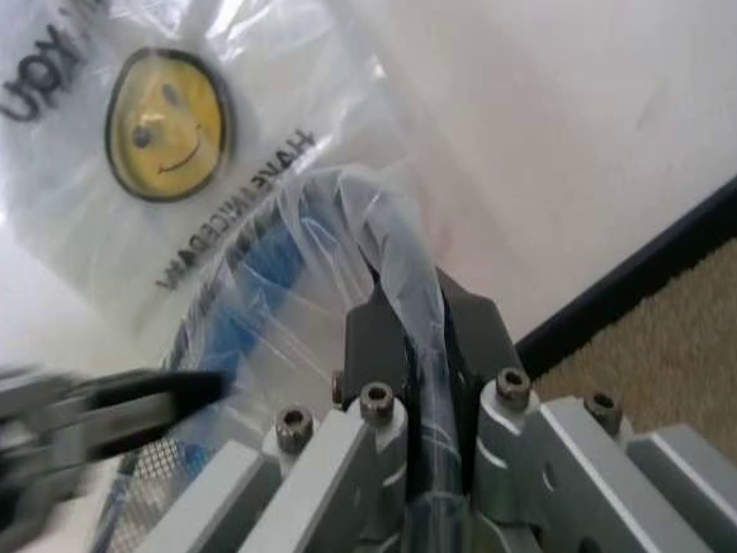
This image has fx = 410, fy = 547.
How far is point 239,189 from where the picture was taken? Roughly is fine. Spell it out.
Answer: thirty-four centimetres
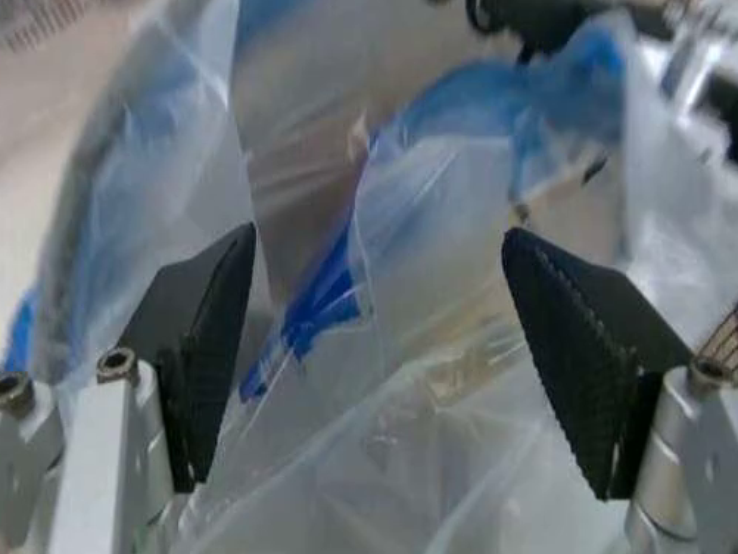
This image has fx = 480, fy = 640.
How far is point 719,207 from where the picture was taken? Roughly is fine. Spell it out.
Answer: fifteen centimetres
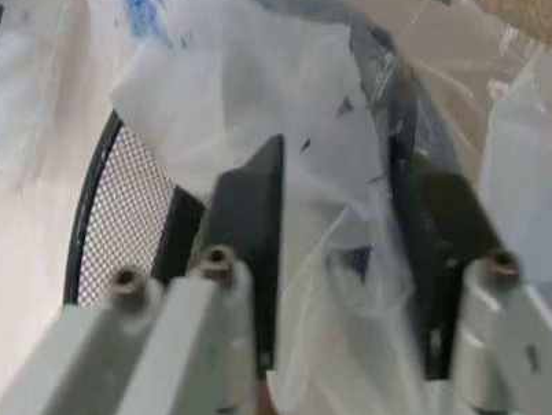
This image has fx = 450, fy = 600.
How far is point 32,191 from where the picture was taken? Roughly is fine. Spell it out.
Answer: forty centimetres
